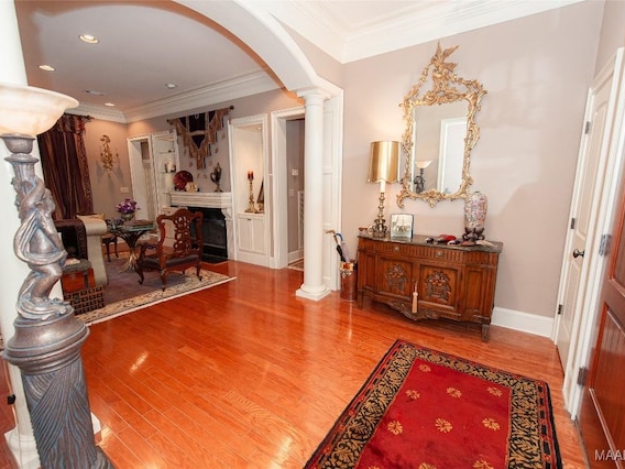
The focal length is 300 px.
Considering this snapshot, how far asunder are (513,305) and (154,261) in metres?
3.99

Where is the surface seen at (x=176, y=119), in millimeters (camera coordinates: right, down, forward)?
(-2453, -2076, 5483)

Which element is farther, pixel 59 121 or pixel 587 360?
pixel 59 121

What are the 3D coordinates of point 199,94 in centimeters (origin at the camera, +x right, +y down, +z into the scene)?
(-188, -235, 507)

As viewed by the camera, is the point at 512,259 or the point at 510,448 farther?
the point at 512,259

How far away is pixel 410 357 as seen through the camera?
2.39 meters

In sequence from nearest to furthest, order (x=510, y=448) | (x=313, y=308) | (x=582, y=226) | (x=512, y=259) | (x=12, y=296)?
1. (x=12, y=296)
2. (x=510, y=448)
3. (x=582, y=226)
4. (x=512, y=259)
5. (x=313, y=308)

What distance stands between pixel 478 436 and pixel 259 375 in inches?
54.7

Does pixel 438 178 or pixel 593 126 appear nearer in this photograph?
pixel 593 126

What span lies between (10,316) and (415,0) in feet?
11.8

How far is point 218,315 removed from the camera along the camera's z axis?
124 inches

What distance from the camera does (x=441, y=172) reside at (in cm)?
300

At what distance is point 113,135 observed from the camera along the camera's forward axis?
6.45 metres

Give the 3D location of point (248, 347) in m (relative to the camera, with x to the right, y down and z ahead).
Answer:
(-0.54, 0.95, 2.55)

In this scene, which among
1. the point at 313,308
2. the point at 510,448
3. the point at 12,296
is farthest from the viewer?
the point at 313,308

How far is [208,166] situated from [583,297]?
5.22 meters

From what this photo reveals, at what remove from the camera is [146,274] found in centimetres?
447

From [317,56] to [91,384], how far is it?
11.2 feet

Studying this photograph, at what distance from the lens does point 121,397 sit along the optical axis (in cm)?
196

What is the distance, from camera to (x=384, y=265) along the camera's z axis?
3038mm

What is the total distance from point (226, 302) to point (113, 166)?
16.3 feet

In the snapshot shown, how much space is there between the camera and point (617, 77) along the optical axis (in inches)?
65.0

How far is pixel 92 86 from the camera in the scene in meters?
4.80
